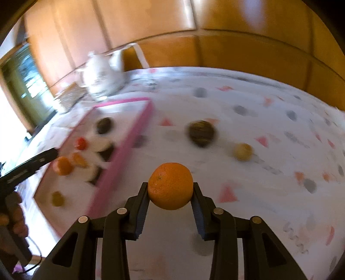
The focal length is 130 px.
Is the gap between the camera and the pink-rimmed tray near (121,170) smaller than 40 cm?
yep
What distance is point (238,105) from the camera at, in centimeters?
25.0 cm
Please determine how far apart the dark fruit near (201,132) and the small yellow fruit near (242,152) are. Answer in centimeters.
6.6 cm
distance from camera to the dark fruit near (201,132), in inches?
7.6 in
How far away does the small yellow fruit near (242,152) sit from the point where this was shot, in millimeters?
163 mm
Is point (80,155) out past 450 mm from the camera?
nope
